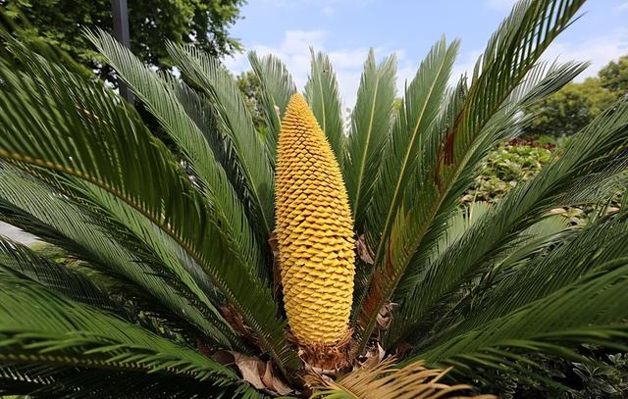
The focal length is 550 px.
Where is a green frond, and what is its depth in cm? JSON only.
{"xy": [399, 173], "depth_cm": 115.6}
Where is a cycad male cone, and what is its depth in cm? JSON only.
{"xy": [312, 229], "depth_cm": 95.3}
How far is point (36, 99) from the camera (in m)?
0.66
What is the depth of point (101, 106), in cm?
68.5
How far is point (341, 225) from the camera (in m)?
0.98
